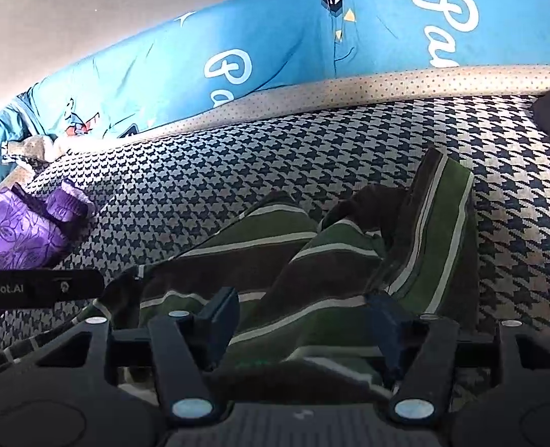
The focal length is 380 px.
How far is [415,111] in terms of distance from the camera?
407 mm

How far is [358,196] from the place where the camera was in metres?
0.305

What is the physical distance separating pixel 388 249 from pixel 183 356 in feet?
0.734

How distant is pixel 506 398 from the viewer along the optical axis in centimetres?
5.2

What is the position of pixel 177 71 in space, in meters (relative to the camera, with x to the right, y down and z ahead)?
(-0.159, -0.241, 0.557)

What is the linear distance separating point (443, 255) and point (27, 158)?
2.676 ft

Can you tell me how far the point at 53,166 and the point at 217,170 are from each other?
0.480m

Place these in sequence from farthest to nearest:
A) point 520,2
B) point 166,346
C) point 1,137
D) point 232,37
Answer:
1. point 1,137
2. point 232,37
3. point 520,2
4. point 166,346

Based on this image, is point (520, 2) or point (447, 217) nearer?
point (447, 217)

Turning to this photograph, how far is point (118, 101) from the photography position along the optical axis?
62.4cm

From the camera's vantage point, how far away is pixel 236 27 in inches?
19.65

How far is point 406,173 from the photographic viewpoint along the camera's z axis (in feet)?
1.094

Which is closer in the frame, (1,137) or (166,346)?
(166,346)

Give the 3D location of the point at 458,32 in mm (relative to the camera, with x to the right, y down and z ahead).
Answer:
(225, -237, 386)

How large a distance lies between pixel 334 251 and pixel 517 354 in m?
0.193

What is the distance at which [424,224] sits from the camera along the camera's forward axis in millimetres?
256

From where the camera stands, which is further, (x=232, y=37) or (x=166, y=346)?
(x=232, y=37)

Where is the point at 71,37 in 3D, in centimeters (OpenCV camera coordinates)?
(-58.5, -51.4, 86.2)

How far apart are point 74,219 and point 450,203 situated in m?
0.433

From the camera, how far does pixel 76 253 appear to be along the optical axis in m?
0.427

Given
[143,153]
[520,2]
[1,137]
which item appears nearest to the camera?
[520,2]

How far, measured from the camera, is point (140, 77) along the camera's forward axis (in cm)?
59.1

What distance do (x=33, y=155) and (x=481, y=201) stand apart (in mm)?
837
